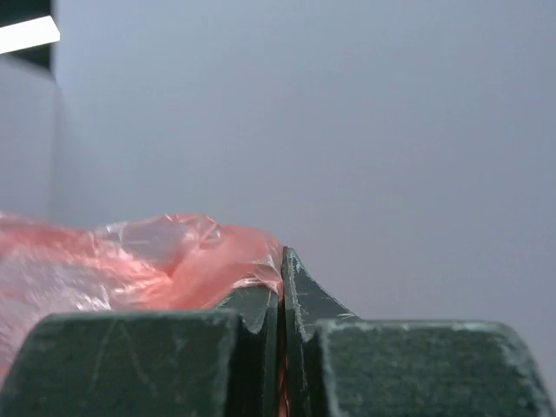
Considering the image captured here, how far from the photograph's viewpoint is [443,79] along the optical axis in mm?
389

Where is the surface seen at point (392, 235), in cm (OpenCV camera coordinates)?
(12.9, 2.6, 40.9)

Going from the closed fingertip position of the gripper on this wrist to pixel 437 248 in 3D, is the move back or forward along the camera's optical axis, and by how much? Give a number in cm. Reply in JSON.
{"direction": "forward", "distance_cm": 24.0}

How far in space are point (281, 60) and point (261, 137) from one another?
108mm

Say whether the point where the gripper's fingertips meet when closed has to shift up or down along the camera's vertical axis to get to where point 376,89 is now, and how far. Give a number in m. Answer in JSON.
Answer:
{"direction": "up", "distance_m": 0.170}

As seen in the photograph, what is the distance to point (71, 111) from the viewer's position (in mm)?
622

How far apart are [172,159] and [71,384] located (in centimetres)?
54.3

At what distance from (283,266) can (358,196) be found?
0.322 m

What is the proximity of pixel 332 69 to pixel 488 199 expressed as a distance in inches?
9.64

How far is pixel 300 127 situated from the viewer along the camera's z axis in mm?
458

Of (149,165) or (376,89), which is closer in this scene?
(376,89)

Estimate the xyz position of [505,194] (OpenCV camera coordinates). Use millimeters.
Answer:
(238, -21, 365)

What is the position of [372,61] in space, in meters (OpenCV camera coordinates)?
(0.108, -0.189, 0.420)

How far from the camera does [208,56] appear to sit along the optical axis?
51.3 cm

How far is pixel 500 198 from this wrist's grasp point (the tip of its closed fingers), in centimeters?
32.3

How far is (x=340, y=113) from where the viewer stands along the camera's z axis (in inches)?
17.17

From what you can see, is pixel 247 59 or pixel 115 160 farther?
pixel 115 160

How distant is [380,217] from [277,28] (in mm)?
296

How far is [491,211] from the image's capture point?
370mm

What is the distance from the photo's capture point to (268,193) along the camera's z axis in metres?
0.476

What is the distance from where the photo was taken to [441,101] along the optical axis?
390 millimetres

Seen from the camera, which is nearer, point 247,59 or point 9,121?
point 247,59

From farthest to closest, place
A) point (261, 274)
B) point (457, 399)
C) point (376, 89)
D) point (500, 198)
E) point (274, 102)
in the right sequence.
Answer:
point (274, 102) > point (376, 89) > point (500, 198) > point (261, 274) > point (457, 399)

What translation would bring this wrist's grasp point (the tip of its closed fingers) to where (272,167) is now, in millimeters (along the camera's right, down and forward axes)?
(-16, -82, 325)

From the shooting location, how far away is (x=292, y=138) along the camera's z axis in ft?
1.515

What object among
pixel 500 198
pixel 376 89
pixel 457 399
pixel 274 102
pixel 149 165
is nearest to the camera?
pixel 457 399

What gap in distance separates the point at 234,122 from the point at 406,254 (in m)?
0.297
